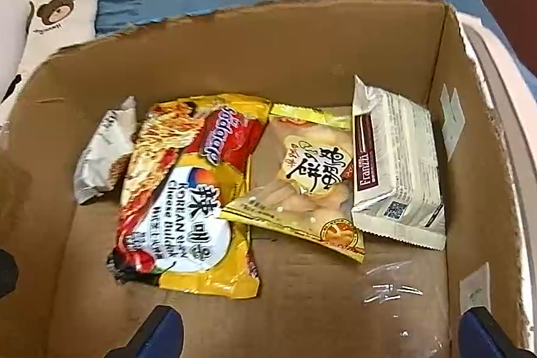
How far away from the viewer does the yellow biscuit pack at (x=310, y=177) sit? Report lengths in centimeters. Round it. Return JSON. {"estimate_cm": 26}
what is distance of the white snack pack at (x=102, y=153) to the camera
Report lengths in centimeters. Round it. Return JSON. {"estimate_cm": 26}
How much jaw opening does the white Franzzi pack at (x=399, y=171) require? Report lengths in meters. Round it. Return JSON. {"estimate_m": 0.06}
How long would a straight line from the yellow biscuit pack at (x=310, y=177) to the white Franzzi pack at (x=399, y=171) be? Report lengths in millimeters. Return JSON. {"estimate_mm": 62}
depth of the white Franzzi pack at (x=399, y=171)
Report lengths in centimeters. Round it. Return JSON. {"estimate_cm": 23}
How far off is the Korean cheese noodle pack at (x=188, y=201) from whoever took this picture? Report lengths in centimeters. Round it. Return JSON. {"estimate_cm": 25}
